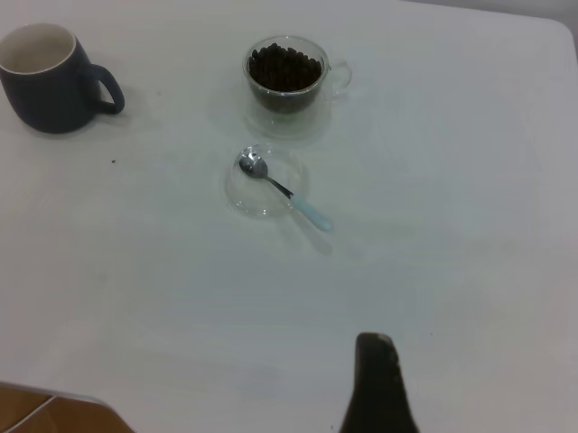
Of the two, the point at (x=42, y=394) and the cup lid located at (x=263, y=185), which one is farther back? The cup lid located at (x=263, y=185) is deeper.
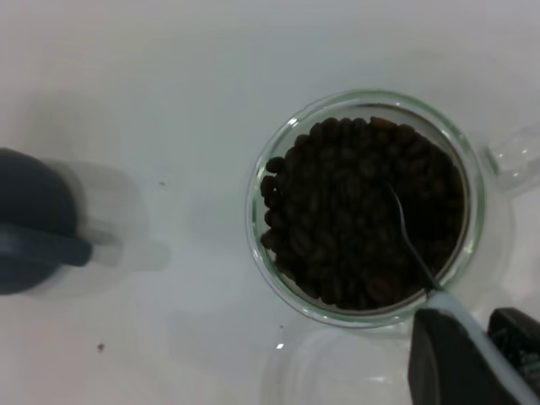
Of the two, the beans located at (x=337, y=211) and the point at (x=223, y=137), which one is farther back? The point at (x=223, y=137) is deeper.
